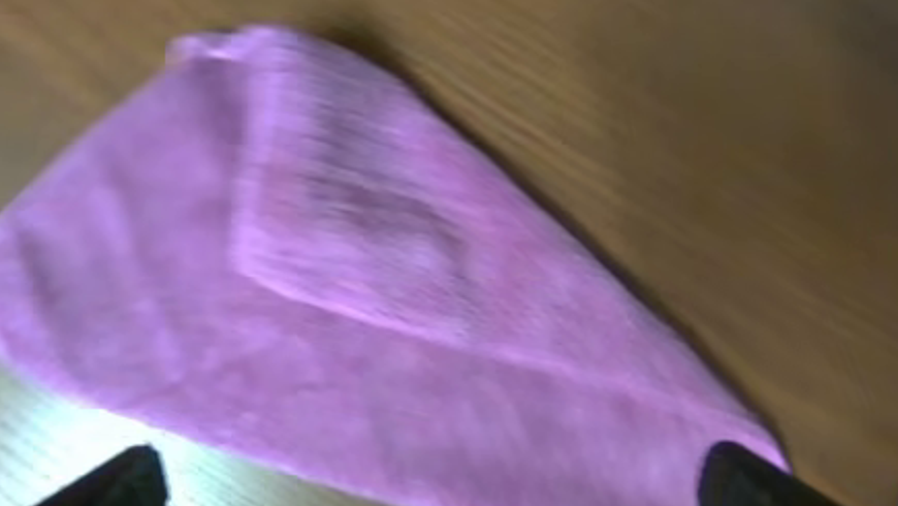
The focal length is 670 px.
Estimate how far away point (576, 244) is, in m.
0.295
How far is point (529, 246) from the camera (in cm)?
29.4
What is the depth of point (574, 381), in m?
0.293
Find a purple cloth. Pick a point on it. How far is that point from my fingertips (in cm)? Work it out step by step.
Where the fingertips would meet: pixel (421, 495), depth ≈ 9.5 cm
Purple cloth: pixel (271, 273), depth ≈ 29.4 cm
Forward = object depth - fingertip depth = 29.4 - 9.5 = 19.9 cm
Right of the fingertips ≈ -6.6 cm
Down from the fingertips ≈ -2.4 cm
Straight-line distance = √(forward² + right² + down²) = √(19.9² + (-6.6)² + (-2.4)²) = 21.1 cm
